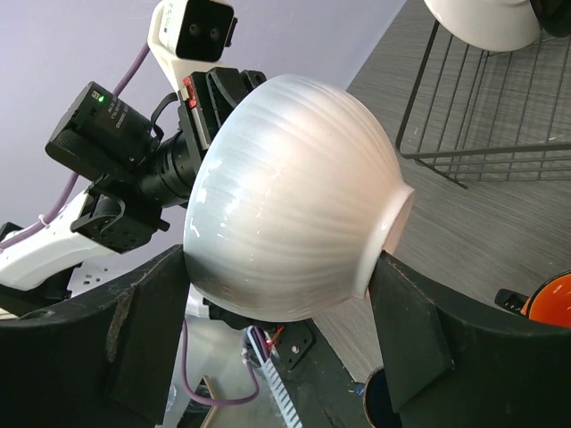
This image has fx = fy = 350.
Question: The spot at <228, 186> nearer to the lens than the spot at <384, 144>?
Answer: yes

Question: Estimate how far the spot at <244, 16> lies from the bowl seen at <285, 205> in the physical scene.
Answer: 0.661 m

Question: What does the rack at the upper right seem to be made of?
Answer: It seems to be made of metal wire.

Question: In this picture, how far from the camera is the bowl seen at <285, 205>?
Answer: 0.118 m

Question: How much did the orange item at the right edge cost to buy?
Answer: Can't tell from the photo

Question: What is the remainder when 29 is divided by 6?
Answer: 5

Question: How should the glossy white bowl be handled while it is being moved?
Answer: Gently, with a steady grip

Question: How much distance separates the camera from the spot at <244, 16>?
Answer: 0.658 m

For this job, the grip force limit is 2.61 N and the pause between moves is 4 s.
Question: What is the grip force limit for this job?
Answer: The grip force limit is 2.61 N.

